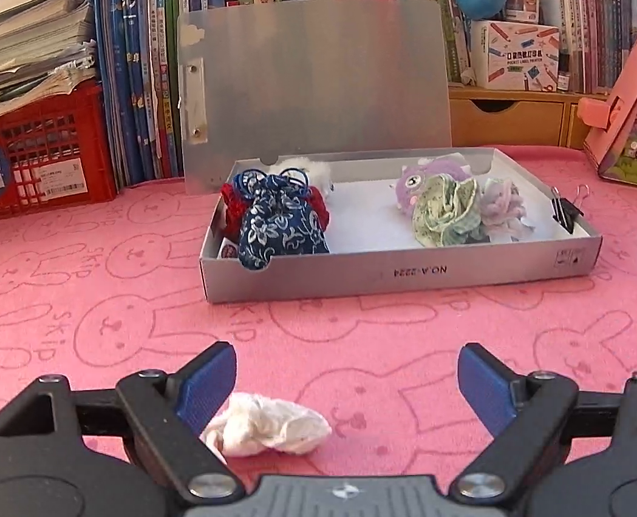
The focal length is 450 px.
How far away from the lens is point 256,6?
467 mm

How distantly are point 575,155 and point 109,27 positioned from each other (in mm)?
630

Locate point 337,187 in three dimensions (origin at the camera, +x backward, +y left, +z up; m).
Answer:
(-0.482, -0.020, 0.076)

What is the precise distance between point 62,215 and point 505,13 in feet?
2.060

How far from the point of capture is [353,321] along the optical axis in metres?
0.287

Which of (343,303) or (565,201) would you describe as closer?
(343,303)

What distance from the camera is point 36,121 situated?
0.438 m

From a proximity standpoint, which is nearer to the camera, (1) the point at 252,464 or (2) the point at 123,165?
(1) the point at 252,464

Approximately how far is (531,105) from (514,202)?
30.6 cm

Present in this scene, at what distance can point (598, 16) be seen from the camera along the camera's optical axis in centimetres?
52.9

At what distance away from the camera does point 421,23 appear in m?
0.484

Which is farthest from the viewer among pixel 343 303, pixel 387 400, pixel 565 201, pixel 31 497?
pixel 565 201

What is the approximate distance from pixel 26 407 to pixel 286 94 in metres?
0.473

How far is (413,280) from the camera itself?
30.1 cm

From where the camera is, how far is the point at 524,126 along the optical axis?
1.854 feet

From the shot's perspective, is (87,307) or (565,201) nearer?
(87,307)

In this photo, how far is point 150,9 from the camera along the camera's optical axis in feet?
1.422

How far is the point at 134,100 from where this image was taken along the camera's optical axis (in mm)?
478

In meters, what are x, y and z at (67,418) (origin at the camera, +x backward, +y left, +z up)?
(-0.077, 0.050, -0.032)

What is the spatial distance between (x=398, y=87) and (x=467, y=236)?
247 mm

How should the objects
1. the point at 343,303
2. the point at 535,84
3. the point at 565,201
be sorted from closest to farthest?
the point at 343,303 → the point at 565,201 → the point at 535,84

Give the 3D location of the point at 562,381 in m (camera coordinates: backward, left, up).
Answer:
(-0.094, -0.057, -0.030)

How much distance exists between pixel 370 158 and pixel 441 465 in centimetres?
36.3
